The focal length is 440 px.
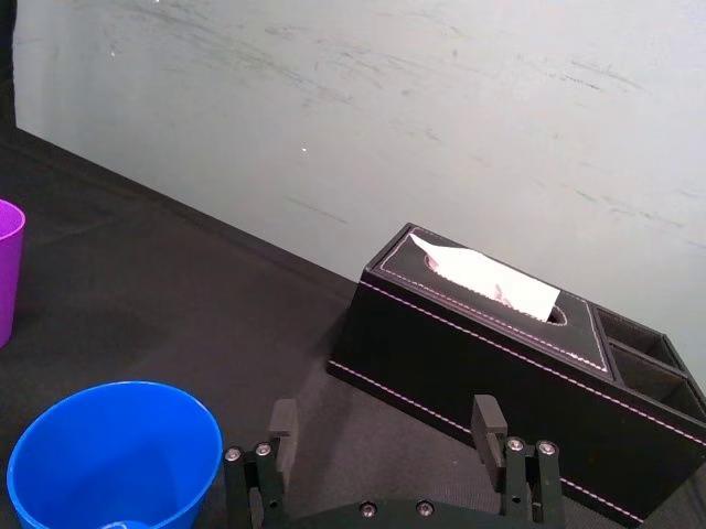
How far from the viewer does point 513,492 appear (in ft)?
0.451

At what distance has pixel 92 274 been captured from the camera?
0.348 metres

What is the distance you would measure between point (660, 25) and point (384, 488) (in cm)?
59.9

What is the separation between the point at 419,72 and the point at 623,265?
1.313ft

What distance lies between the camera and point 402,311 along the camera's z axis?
0.292m

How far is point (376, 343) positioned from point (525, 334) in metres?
0.100

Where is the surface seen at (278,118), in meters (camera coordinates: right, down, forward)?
(-0.129, -0.251, 0.711)

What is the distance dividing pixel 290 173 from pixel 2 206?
512mm

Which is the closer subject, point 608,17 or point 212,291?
point 212,291

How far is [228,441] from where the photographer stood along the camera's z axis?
25.7cm

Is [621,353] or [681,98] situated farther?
[681,98]

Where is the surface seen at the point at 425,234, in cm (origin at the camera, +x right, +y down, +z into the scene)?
(5.9, -3.3, 37.9)

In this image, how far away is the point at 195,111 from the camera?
0.759 meters

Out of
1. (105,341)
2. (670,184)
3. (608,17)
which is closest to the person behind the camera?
(105,341)

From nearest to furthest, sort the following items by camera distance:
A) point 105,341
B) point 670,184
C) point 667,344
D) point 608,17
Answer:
1. point 105,341
2. point 667,344
3. point 608,17
4. point 670,184

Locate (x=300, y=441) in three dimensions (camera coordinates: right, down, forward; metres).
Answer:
(-0.036, 0.108, 0.274)

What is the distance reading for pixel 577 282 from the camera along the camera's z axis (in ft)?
2.111

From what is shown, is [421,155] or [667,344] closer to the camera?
[667,344]

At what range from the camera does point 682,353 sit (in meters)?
0.635

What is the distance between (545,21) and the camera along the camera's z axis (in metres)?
0.546

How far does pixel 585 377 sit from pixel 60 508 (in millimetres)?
272

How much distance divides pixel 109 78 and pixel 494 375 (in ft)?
2.828

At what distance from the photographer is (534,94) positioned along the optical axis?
1.893ft
